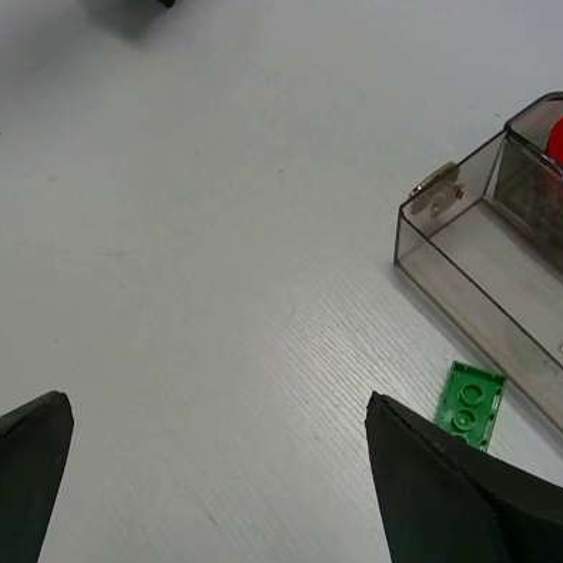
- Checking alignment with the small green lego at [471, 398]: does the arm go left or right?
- Right
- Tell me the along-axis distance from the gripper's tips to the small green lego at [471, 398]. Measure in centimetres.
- 10.3 cm
